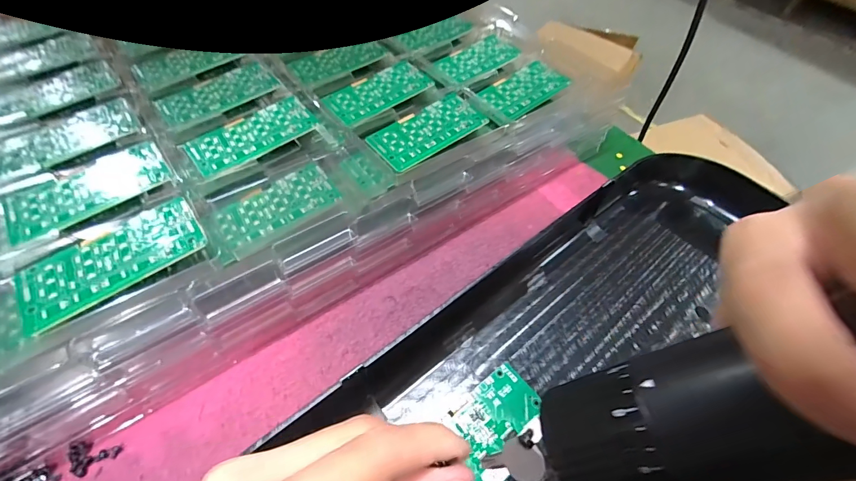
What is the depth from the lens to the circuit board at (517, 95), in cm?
37.0
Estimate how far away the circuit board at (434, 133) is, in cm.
32.3
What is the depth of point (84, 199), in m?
0.260
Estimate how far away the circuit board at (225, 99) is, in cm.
33.8
